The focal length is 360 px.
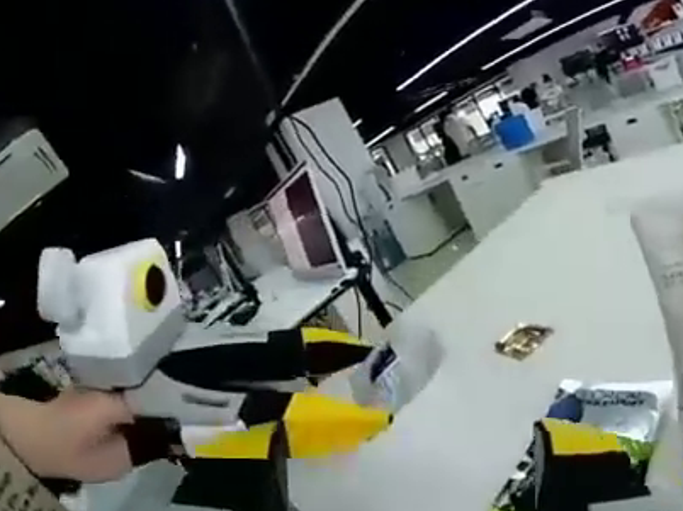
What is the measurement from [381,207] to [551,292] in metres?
3.817

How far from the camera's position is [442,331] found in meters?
0.565

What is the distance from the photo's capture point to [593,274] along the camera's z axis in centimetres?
42.9

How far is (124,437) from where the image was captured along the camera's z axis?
178mm

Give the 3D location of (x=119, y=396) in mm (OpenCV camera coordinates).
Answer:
(-124, 73, 156)

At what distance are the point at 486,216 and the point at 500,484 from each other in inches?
114.89

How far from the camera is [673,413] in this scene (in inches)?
6.58

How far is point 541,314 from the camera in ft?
1.413

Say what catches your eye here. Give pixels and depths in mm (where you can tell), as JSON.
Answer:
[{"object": "green packet", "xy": [597, 420]}, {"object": "gold sachet", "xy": [524, 342], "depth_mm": 401}]

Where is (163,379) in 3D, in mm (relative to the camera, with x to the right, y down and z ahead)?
(-98, 64, 167)

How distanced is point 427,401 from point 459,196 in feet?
9.429

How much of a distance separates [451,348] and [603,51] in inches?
196.51

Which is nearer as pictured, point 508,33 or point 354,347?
point 354,347

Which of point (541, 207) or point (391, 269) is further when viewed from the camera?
point (391, 269)

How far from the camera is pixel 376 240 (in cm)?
423.9

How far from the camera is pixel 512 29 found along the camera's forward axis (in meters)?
4.162

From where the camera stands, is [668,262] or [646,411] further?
[646,411]

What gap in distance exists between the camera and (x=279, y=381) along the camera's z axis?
0.220 metres
